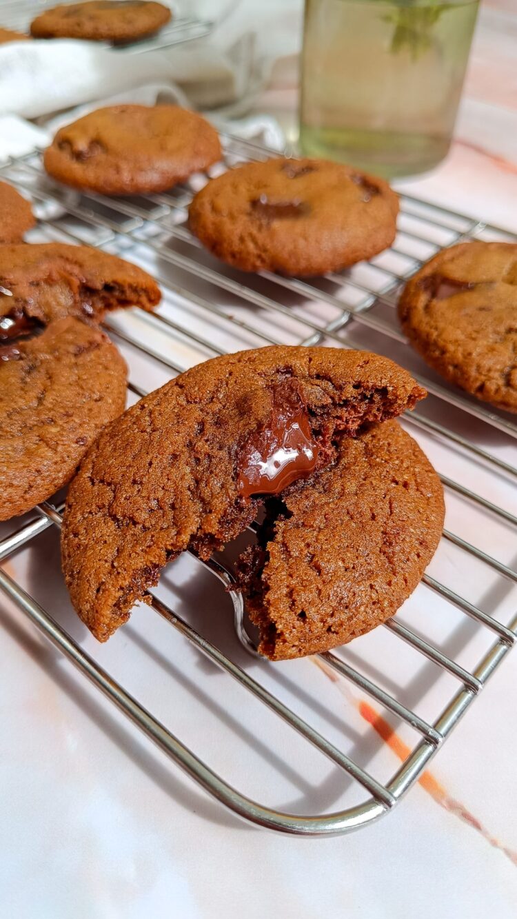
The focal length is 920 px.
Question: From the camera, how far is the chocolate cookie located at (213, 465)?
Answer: approx. 7.1 in

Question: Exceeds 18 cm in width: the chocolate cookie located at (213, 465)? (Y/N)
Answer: N

